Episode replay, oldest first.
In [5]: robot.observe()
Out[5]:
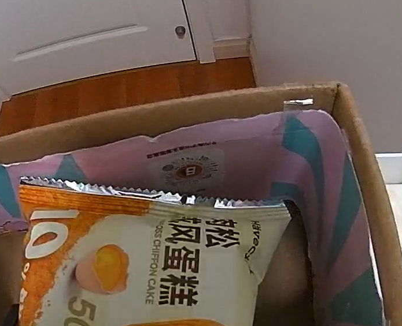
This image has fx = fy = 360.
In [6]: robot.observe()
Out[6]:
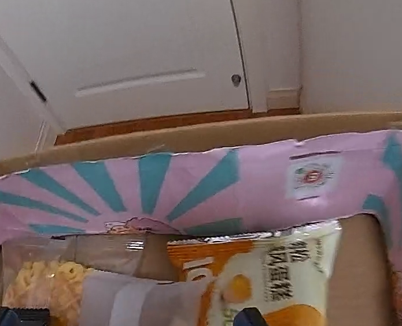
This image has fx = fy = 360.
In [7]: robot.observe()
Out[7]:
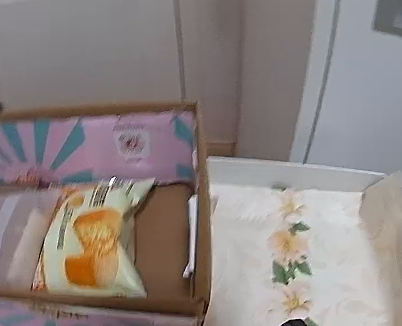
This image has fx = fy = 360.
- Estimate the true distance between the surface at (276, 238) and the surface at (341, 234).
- Approximately 6.9 cm
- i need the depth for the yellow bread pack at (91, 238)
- Approximately 25.2 cm
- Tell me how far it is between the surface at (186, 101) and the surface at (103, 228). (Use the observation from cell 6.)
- Approximately 108.8 cm
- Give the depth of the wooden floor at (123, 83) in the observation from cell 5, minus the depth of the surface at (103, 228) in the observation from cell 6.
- 99.5 cm
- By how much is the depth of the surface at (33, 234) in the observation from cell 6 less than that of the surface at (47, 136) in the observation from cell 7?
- 5.9 cm
